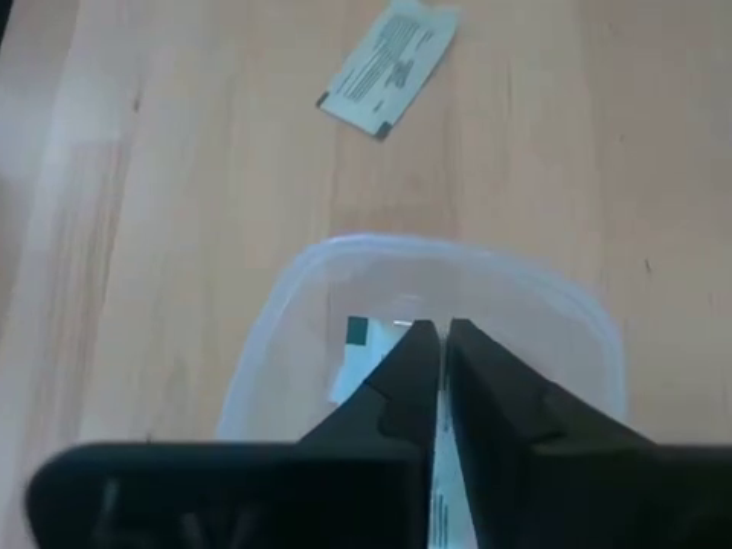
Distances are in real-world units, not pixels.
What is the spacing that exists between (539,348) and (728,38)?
0.423 ft

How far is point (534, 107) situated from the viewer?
17.7 cm

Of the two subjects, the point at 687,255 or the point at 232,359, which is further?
the point at 232,359

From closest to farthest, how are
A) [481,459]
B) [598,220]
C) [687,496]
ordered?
[687,496] → [481,459] → [598,220]

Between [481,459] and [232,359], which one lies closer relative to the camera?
[481,459]

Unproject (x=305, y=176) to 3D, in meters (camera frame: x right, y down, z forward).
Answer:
(-0.023, -0.038, 0.192)

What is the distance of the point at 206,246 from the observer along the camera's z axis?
193mm

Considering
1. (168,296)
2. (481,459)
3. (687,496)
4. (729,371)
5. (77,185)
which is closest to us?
(687,496)

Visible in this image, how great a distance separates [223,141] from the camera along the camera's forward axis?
0.681 ft

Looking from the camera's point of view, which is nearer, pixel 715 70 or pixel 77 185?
pixel 715 70

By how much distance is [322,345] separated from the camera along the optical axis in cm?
16.4

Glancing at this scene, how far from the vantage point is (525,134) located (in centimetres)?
17.4

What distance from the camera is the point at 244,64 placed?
0.218m

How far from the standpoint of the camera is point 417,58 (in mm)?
195

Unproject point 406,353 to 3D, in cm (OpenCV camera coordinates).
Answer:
(0.7, 1.4, 8.6)

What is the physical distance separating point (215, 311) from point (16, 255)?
10.1 centimetres

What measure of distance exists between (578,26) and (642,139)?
5.3cm

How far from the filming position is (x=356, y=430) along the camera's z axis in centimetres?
6.1

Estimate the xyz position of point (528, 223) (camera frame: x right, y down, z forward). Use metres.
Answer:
(0.055, -0.017, 0.164)

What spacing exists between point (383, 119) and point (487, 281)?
0.251ft

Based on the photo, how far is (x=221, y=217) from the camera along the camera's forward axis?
0.196 meters

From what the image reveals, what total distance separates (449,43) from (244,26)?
95 mm

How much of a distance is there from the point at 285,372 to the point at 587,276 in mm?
103
